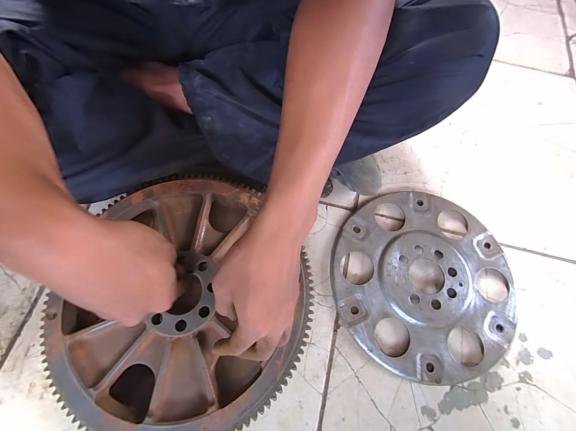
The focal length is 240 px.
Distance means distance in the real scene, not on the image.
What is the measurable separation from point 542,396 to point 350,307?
25.7 cm

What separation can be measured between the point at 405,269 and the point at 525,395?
203 mm

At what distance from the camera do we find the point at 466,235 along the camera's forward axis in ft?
1.25

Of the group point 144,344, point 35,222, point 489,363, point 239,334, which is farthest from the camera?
point 489,363

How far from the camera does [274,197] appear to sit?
20.8 cm

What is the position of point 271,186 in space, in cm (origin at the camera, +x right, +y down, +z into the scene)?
(-1.4, -2.5, 21.2)

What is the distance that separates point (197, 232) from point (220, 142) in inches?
4.96

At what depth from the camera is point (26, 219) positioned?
0.513 ft

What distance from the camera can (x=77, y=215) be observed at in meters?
0.17

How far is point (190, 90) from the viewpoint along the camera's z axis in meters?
0.32

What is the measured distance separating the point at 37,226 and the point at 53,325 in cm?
20.6

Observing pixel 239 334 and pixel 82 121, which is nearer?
pixel 239 334

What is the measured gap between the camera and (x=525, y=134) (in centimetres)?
46.2

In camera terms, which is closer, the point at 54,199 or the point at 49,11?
the point at 54,199

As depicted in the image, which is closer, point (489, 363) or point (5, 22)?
point (5, 22)

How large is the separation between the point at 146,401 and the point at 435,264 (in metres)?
0.42

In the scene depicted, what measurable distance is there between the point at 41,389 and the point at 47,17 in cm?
43.6

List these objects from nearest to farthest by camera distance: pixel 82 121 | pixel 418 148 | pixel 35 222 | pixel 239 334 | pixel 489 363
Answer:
pixel 35 222 → pixel 239 334 → pixel 82 121 → pixel 489 363 → pixel 418 148

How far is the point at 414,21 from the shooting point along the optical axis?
23.1cm

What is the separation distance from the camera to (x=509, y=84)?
0.50 m

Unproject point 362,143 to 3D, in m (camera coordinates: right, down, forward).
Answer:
(0.085, -0.083, 0.280)

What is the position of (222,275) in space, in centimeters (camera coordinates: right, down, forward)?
(-5.8, 5.3, 21.8)

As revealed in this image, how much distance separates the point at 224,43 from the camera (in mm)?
372
